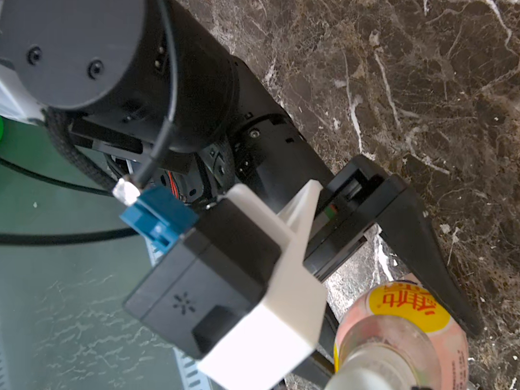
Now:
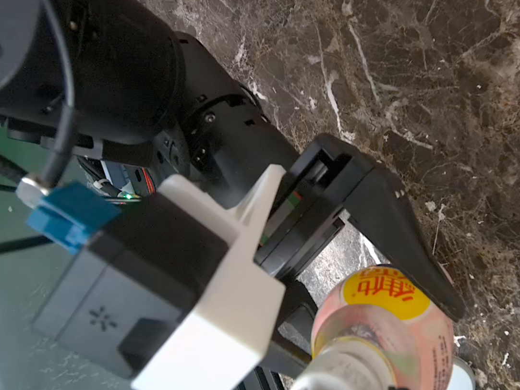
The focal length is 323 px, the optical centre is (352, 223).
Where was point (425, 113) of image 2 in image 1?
[444, 140]
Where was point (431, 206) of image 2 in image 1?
[446, 228]
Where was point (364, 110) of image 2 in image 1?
[385, 133]
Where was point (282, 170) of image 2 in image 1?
[319, 185]
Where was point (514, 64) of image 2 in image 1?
out of view
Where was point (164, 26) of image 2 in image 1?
[223, 50]
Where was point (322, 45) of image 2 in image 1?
[349, 71]
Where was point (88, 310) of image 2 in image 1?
[173, 295]
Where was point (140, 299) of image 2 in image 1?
[218, 289]
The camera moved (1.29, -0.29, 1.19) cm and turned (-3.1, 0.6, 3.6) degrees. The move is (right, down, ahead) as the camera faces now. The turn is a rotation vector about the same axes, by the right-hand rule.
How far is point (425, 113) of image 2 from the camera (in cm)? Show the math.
Same point in image 1: (444, 140)
Lens distortion: small, but non-square pixels can throw off triangulation
Estimated depth: about 29.8 cm
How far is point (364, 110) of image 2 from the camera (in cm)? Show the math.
Same point in image 1: (385, 133)
Lens distortion: small, but non-square pixels can throw off triangulation
Estimated depth: about 31.6 cm
